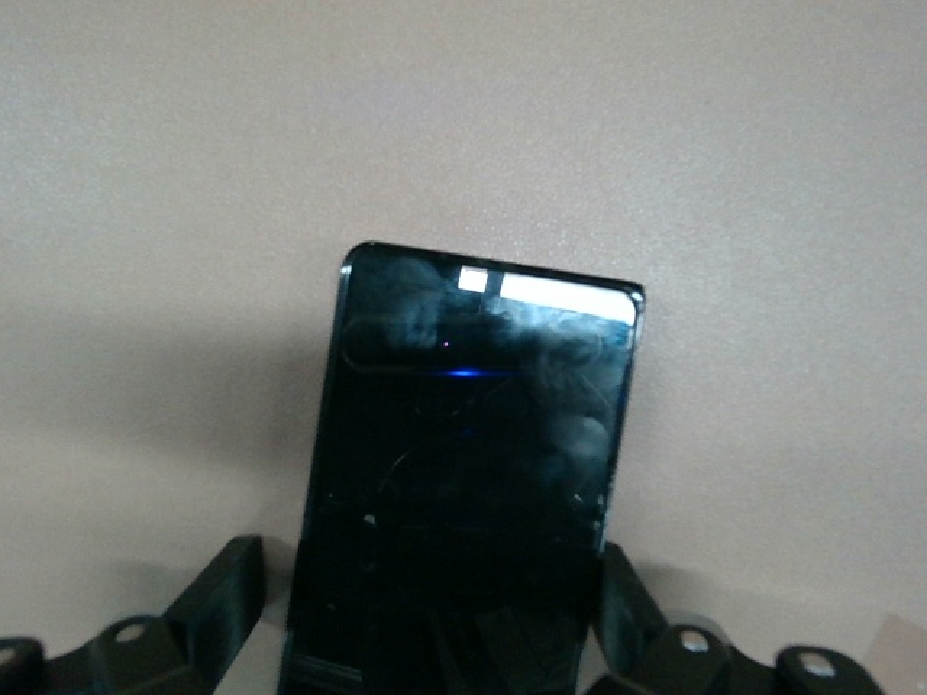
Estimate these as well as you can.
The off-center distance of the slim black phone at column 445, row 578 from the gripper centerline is 5 mm right.
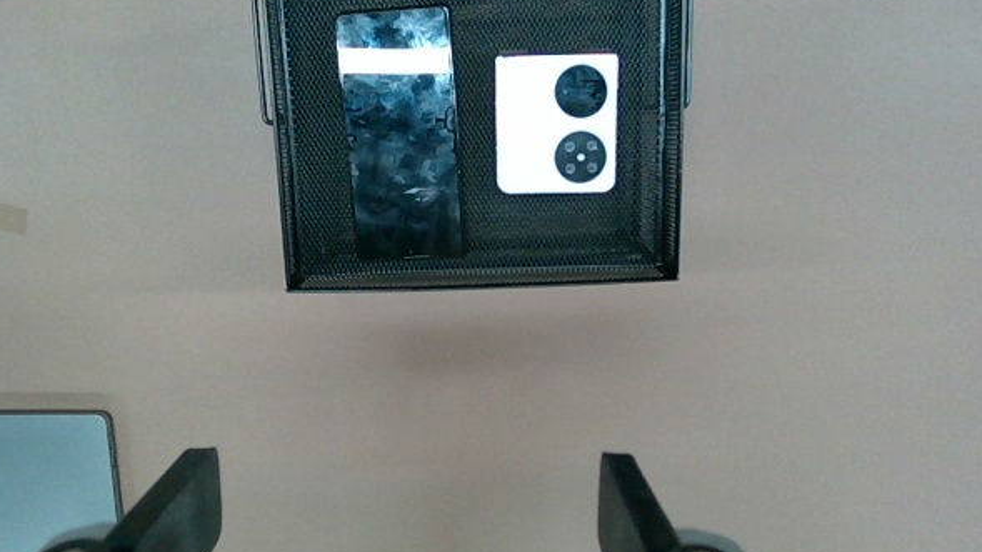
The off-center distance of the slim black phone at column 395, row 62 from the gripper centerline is 25 mm left.
